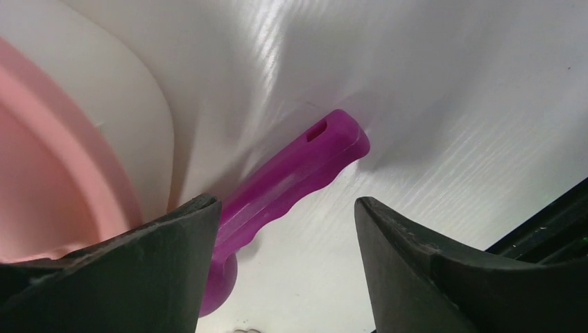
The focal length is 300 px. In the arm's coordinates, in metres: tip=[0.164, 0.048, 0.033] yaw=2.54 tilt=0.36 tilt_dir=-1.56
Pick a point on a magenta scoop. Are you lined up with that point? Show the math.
Magenta scoop: pixel (298, 174)
Where the gripper would land: (286, 201)
Gap right in the picture ≈ 0.005 m
Gap up in the picture ≈ 0.016 m
Picture right, in the arm's axes = (cos(yaw), sin(yaw)) = (cos(2.54), sin(2.54)) = (-0.824, 0.566)
Picture up, in the arm's axes = (-sin(yaw), cos(yaw)) = (-0.566, -0.824)
Move = gap right * picture right + gap up * picture up = 0.005 * (-0.824, 0.566) + 0.016 * (-0.566, -0.824) = (-0.013, -0.010) m
Goal = tip + move = (0.164, 0.048) + (-0.013, -0.010) = (0.151, 0.038) m
Distance to move = sqrt((-0.013)^2 + (-0.010)^2) = 0.016 m
Lined up (within 0.02 m)? 0.016 < 0.02, so yes
